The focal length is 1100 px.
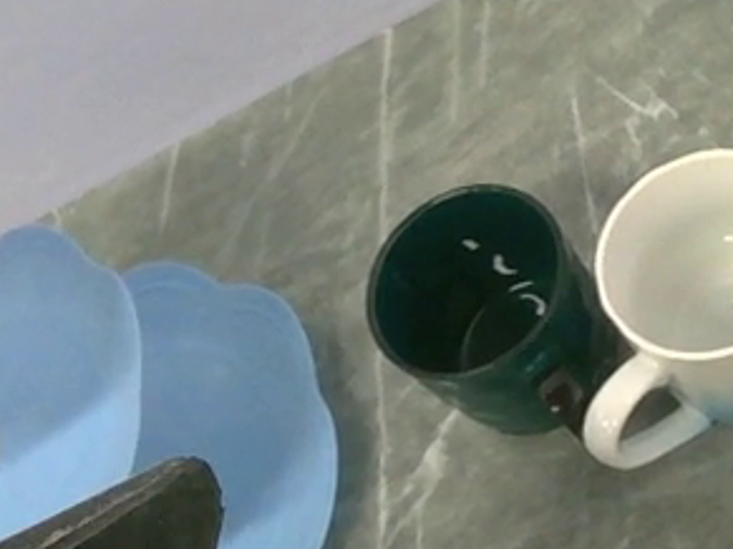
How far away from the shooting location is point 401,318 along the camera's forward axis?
48.0cm

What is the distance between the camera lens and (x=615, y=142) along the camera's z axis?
0.55 m

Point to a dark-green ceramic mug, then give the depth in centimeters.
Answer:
(482, 313), 52.0 centimeters

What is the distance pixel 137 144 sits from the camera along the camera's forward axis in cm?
71.1

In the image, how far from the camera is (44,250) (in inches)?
20.92

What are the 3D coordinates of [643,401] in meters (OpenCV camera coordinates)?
(0.114, 0.052, 0.435)

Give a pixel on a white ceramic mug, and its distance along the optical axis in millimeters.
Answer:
(721, 275), 440 millimeters

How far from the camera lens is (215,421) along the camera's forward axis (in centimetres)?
58.2

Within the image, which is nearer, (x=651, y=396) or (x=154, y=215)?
(x=651, y=396)

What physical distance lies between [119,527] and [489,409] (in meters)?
0.35

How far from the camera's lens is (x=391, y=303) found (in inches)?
18.71

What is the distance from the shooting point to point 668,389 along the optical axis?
422 mm

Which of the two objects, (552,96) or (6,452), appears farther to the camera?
(552,96)

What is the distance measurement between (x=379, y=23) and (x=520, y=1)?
8.9 cm

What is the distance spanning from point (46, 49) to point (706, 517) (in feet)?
1.45

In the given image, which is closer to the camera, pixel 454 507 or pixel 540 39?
pixel 454 507

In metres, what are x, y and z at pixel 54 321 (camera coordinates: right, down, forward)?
(-0.136, 0.022, 0.521)

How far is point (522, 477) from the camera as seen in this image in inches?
19.23

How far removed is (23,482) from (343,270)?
0.19 metres
